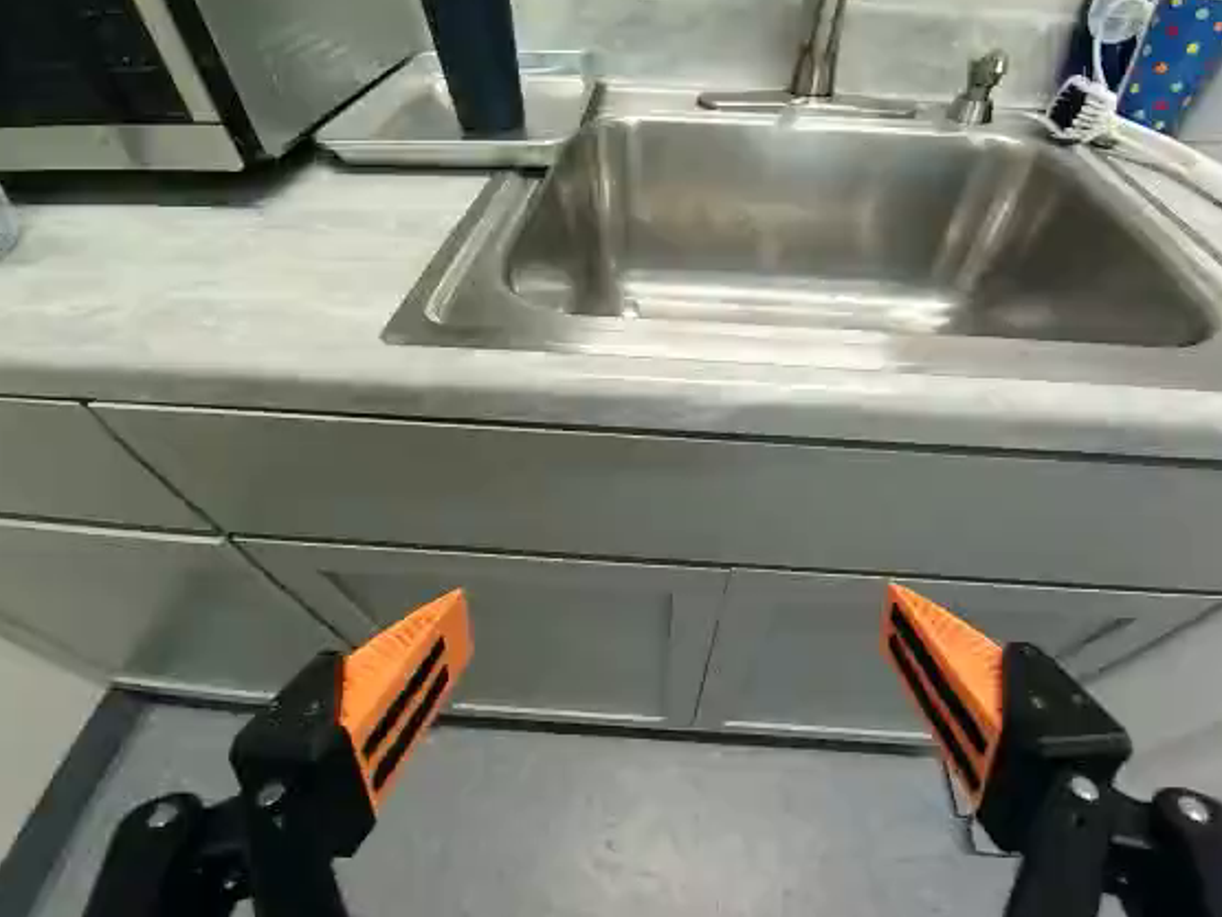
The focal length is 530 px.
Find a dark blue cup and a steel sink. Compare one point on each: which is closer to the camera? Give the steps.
Dark blue cup: at (469, 34), depth ≈ 47.6 cm
Steel sink: at (871, 234), depth ≈ 67.4 cm
Compare the depths: 47.6 < 67.4
Closer: dark blue cup
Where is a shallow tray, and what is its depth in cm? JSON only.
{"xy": [365, 122], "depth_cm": 51.0}
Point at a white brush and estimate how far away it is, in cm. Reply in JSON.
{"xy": [1214, 174], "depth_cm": 48.7}
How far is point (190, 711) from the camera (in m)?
0.936
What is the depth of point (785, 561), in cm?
44.7
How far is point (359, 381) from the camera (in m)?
0.314
